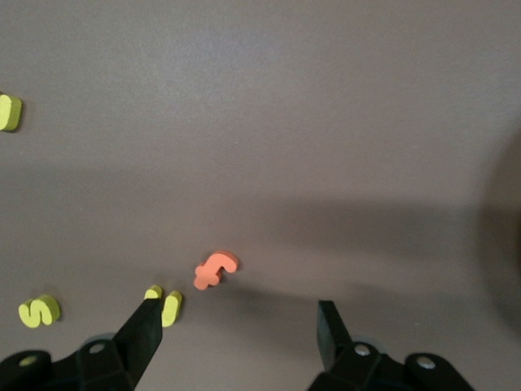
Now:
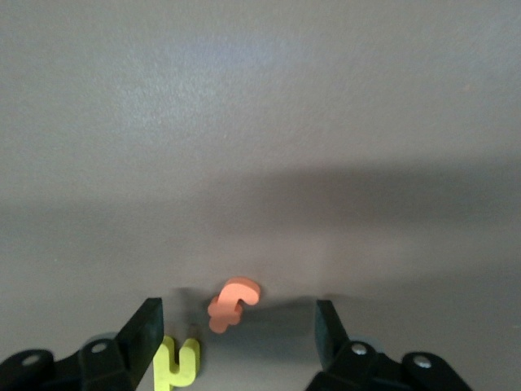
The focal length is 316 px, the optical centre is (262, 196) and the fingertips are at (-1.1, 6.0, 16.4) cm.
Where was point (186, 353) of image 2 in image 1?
[170, 300]
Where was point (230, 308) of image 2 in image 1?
[212, 272]
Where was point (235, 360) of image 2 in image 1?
[208, 312]
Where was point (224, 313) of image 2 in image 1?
[207, 275]
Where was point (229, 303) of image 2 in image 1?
[212, 268]
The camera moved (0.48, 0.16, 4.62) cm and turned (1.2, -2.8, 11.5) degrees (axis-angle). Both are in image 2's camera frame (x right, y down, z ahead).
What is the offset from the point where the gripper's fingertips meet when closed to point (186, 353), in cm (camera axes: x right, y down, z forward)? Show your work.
In image 1: (170, 300)
Lens distortion: small
With the camera's turn undone = (170, 300) rotated by (-1.2, 2.8, -11.5) degrees = (209, 321)
Shift in y = 321 − 353 = -32 px
Pixels from centre = 321 − 196 = 125 px
Depth = (focal length × move down − pixels from centre × move ahead) / shift = (316 × 0.16 − 125 × 4.62) / (-32) = (50.56 − 577.5) / (-32) = -526.94 / (-32) = 16.5 cm
Right of the camera = (x − centre x) × depth / focal length = (186 − 262) × 16.5 / 316 = -4.0 cm
Down from the camera = (y − centre y) × depth / focal length = (353 − 196) × 16.5 / 316 = 8.2 cm
Offset = (right, down, depth) − fingertips = (-4.0, 8.2, 16.5) − (-1.1, 6.0, 16.4) = (-2.9, 2.2, 0.1) cm
Is that point where the fingertips would close? no
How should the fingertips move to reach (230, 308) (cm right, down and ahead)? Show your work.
In image 1: (212, 272)
Lens distortion: small
With the camera's turn undone = (212, 272) rotated by (-1.2, 2.8, -11.5) degrees = (244, 285)
Shift in y = 285 − 308 = -23 px
Pixels from centre = 285 − 196 = 89 px
Depth = (focal length × move down − pixels from centre × move ahead) / shift = (316 × 0.16 − 89 × 4.62) / (-23) = (50.56 − 411.18) / (-23) = -360.62 / (-23) = 15.7 cm
Right of the camera = (x − centre x) × depth / focal length = (230 − 262) × 15.7 / 316 = -1.6 cm
Down from the camera = (y − centre y) × depth / focal length = (308 − 196) × 15.7 / 316 = 5.6 cm
Offset = (right, down, depth) − fingertips = (-1.6, 5.6, 15.7) − (-1.1, 6.0, 16.4) = (-0.5, -0.4, -0.7) cm
Is that point where the fingertips would close? yes
